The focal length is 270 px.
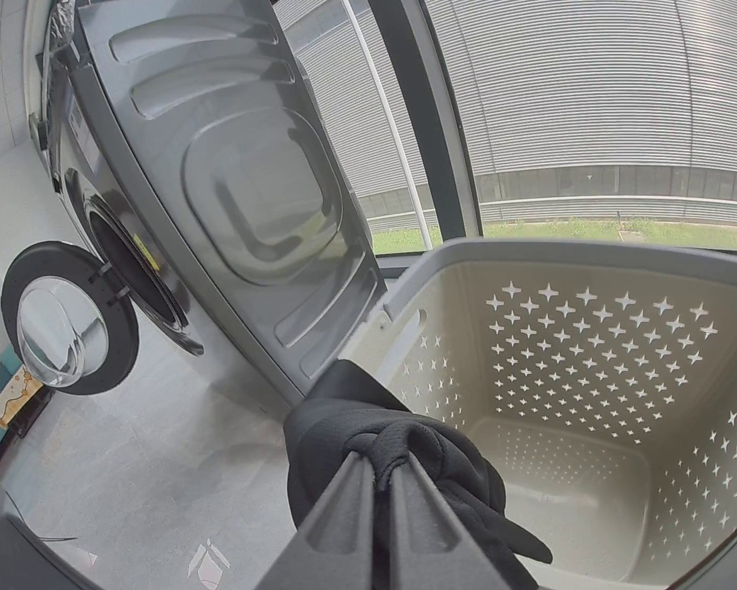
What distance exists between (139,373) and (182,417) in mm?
690

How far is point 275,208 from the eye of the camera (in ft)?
1.314

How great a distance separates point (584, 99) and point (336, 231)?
2.071 ft

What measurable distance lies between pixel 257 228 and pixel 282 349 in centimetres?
18.5

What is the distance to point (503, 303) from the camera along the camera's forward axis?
0.282m

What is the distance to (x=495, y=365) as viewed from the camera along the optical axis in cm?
33.8

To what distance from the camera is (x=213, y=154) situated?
1.010 feet

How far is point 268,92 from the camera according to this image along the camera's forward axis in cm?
37.2

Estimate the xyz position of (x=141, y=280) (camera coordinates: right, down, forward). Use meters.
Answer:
(-0.560, -0.041, 0.552)

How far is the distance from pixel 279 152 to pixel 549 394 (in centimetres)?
53.8

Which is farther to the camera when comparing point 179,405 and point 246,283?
point 179,405

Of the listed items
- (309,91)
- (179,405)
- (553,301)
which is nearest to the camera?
(553,301)

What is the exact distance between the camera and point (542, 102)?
1.525 feet

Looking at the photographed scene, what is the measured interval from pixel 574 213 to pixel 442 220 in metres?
0.364

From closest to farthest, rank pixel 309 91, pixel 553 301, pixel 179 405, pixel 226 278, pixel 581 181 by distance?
pixel 553 301, pixel 226 278, pixel 309 91, pixel 581 181, pixel 179 405

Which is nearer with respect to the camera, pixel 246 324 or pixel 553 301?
pixel 553 301

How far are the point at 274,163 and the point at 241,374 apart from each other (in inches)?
14.09

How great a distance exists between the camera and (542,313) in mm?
260

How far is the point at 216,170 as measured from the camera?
0.314 metres

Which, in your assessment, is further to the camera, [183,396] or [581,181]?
[183,396]

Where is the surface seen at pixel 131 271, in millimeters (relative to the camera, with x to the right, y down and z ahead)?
(-575, -61, 532)

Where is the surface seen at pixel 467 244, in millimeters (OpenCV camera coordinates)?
(103, -53, 272)

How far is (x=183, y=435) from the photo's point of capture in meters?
0.678
